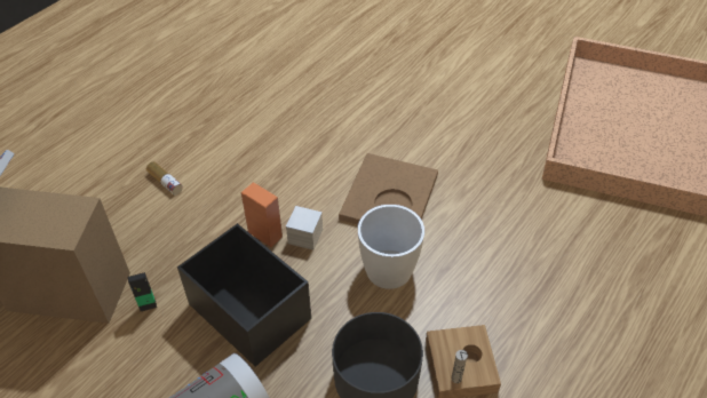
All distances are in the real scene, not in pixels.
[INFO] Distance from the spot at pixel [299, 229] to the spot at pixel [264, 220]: 3.7 centimeters
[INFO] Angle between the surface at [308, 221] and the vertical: 90°
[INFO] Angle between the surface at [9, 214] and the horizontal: 0°
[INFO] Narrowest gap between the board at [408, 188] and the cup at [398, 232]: 2.1 centimeters
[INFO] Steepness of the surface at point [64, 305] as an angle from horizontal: 90°
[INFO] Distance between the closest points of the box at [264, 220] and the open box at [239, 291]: 3.0 centimeters
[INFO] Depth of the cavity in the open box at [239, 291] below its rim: 6.1 centimeters
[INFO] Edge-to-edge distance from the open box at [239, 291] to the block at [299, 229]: 4.7 centimeters
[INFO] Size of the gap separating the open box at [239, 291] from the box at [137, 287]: 3.0 centimeters
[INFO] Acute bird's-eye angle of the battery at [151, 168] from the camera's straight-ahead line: 45°
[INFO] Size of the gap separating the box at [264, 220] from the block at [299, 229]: 0.8 centimeters
